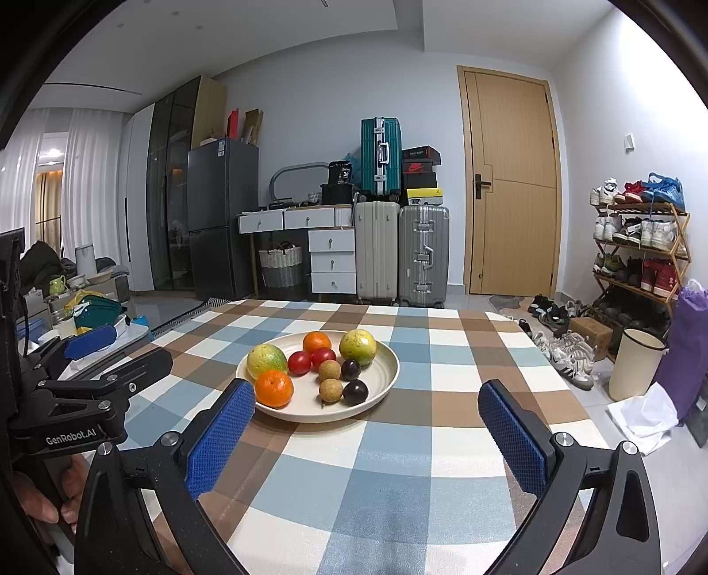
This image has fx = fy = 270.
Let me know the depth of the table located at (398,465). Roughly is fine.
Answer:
18 centimeters
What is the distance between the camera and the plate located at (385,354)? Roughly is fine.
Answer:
33 centimeters
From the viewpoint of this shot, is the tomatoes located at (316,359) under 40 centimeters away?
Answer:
Yes
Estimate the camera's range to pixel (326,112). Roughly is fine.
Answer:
186 centimeters
